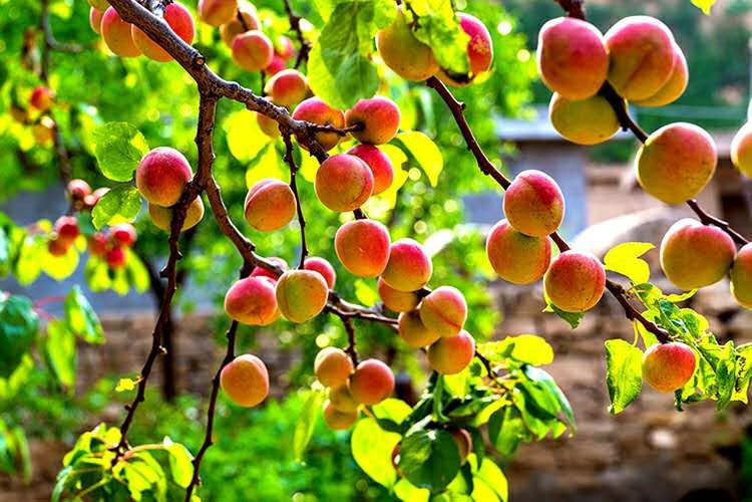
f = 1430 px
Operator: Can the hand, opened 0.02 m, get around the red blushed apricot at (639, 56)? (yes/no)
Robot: no
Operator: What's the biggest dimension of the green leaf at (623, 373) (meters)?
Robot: I make the green leaf at (623, 373) about 0.048 m.
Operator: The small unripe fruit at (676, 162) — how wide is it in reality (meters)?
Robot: Something like 0.039 m.
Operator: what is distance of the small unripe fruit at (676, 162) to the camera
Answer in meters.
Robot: 0.756 m.
